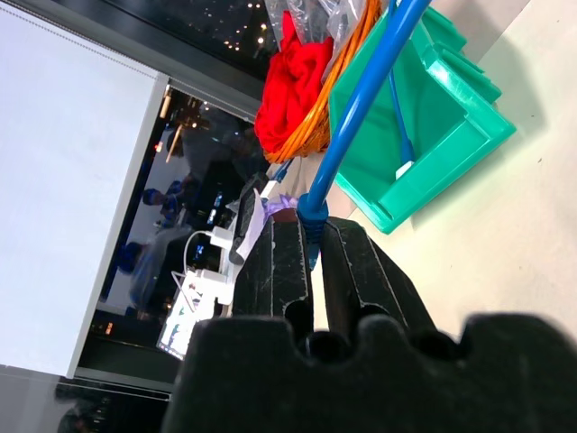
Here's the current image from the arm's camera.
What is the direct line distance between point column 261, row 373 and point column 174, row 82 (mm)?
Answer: 987 millimeters
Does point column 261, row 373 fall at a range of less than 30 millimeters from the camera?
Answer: no
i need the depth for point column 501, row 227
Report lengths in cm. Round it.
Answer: 21 centimeters
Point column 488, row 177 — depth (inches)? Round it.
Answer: 9 inches
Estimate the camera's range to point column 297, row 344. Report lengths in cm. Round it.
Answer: 6 centimeters
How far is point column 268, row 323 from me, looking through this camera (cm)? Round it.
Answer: 6 centimeters
